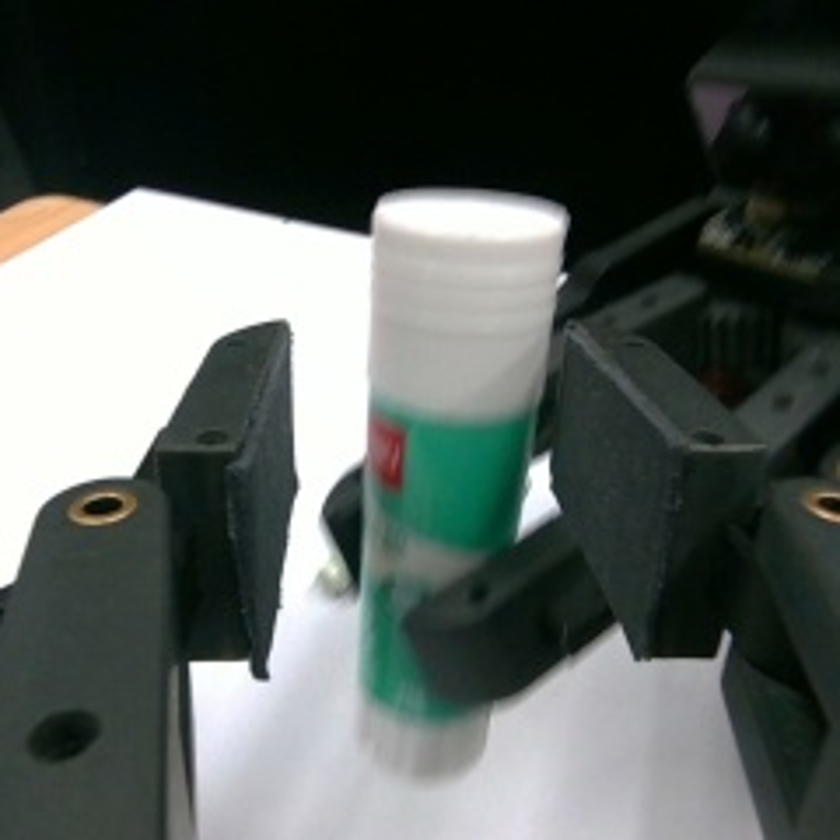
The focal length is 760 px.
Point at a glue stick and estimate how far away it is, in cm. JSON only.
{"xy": [470, 243], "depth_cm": 9.2}
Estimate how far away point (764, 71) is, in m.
0.133
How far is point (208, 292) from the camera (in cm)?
44.4
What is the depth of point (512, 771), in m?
0.223
